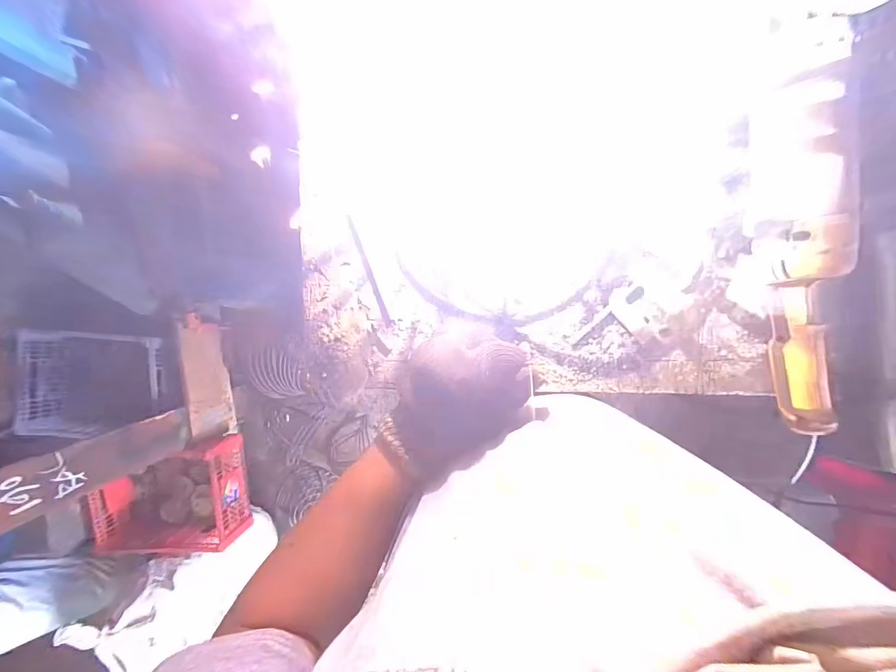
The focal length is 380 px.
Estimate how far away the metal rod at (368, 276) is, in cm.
38.2
